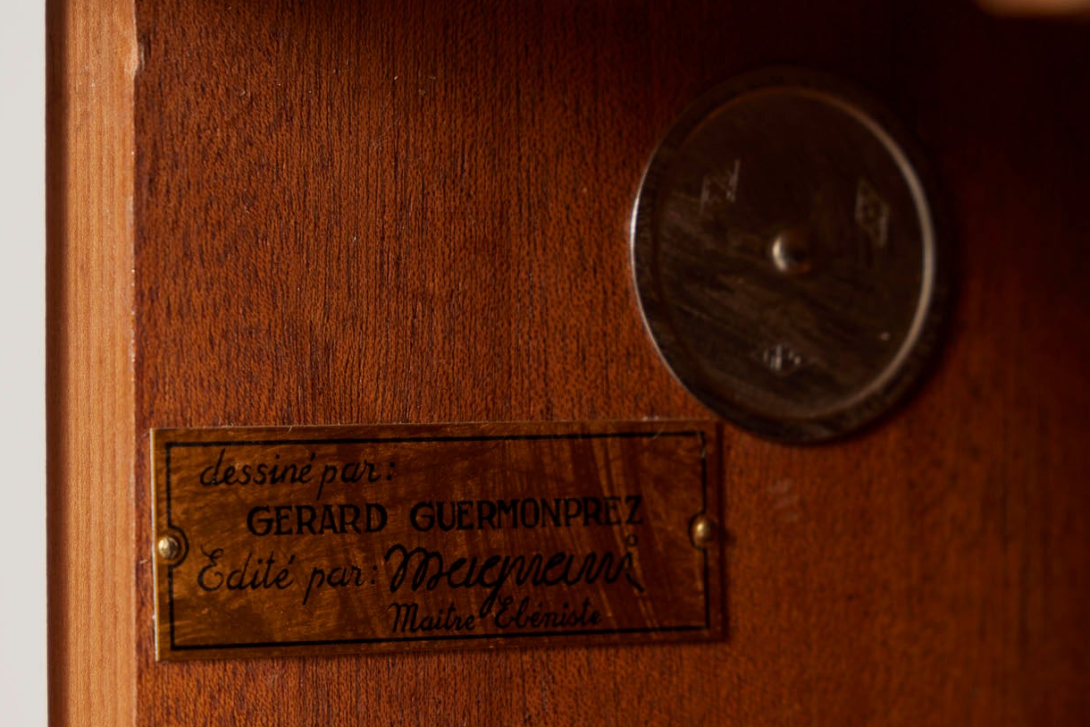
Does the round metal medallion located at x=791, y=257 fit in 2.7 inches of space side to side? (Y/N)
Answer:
Y
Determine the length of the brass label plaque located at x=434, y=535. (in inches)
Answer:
My estimate is 2.1 inches.
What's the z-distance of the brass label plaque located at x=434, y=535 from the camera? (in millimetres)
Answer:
It's about 247 millimetres away.
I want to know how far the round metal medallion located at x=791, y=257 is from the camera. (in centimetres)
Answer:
Around 25.3 centimetres.
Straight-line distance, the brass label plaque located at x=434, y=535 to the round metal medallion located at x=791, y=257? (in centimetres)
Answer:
The distance is about 4.4 centimetres.
